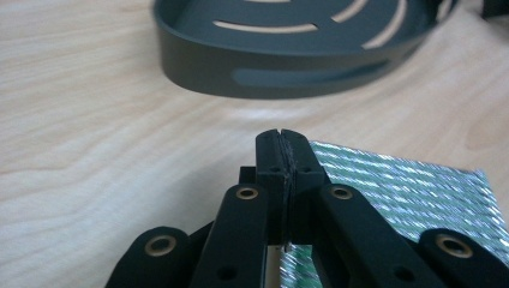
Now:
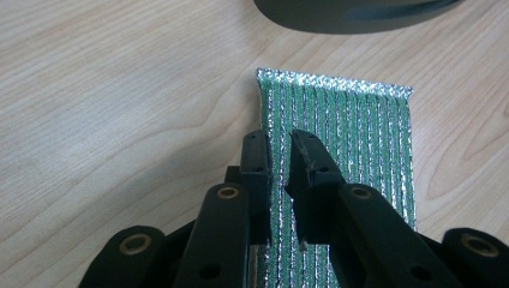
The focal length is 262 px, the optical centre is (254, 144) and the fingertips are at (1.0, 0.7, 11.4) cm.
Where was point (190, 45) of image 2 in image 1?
[84, 95]
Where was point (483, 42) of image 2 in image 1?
[395, 117]
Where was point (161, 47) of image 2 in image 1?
[55, 95]
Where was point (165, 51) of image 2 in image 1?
[57, 98]
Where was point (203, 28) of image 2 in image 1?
[104, 83]
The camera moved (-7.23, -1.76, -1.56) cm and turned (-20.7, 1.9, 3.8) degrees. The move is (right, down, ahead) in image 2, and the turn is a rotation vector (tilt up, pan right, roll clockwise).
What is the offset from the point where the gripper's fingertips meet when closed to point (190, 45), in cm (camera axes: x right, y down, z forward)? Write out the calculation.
Same point in image 1: (84, 95)
Lens distortion: small
With the camera's turn undone = (84, 95) rotated by (20.7, -1.9, -3.8) degrees = (39, -3)
Shift in x = 39 - 190 = -151 px
Pixels from centre = 39 - 254 = -215 px
Depth = (focal length * move right - pixels from centre * move ahead) / shift = (262 * (-7.23) - (-215) * (-1.56)) / (-151) = (-1894.26 - 335.4) / (-151) = -2229.66 / (-151) = 14.8 cm
Right of the camera = (x - centre x) * depth / focal length = (190 - 254) * 14.8 / 262 = -3.6 cm
Down from the camera = (y - centre y) * depth / focal length = (45 - 144) * 14.8 / 262 = -5.6 cm
Offset = (right, down, depth) - fingertips = (-3.6, -5.6, 14.8) - (1.0, 0.7, 11.4) = (-4.6, -6.3, 3.4) cm
Between the fingers? no
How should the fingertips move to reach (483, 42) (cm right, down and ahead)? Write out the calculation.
Same point in image 1: (395, 117)
Lens distortion: small
With the camera's turn undone = (395, 117) rotated by (20.7, -1.9, -3.8) degrees = (394, 4)
Shift in x = 394 - 483 = -89 px
Pixels from centre = 394 - 254 = 140 px
Depth = (focal length * move right - pixels from centre * move ahead) / shift = (262 * (-7.23) - 140 * (-1.56)) / (-89) = (-1894.26 - (-218.4)) / (-89) = -1675.86 / (-89) = 18.8 cm
Right of the camera ≈ 16.6 cm
Down from the camera ≈ -7.4 cm
Offset = (right, down, depth) - fingertips = (16.6, -7.4, 18.8) - (1.0, 0.7, 11.4) = (15.6, -8.1, 7.4) cm
Between the fingers? no
